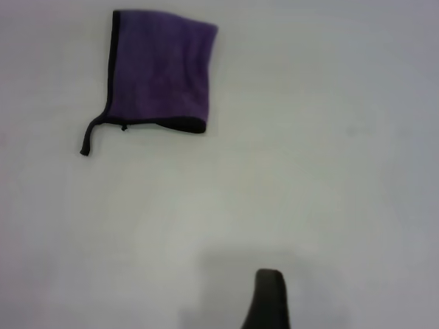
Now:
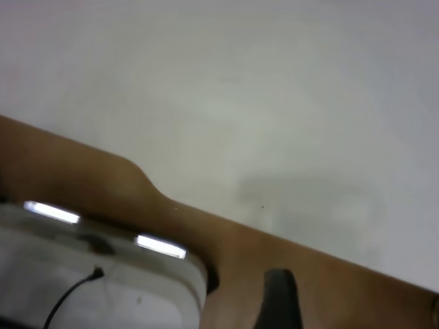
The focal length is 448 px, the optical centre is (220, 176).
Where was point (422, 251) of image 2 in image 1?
out of view
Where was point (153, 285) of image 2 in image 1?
out of view
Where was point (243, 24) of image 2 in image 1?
[125, 201]
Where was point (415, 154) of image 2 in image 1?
[328, 282]
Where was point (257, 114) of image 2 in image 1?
[162, 286]
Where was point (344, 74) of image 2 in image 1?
[238, 223]
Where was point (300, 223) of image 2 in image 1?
out of view
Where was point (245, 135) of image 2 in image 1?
[155, 311]
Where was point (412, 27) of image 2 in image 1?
[287, 164]
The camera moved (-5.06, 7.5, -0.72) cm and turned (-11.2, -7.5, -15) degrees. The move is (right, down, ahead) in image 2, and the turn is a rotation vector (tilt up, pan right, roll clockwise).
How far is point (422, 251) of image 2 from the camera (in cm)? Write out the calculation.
Same point in image 1: out of view, so can't triangulate
Estimated depth ≈ 46.9 cm
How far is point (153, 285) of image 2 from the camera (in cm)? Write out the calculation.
Same point in image 1: out of view, so can't triangulate
Estimated depth ≈ 43.2 cm
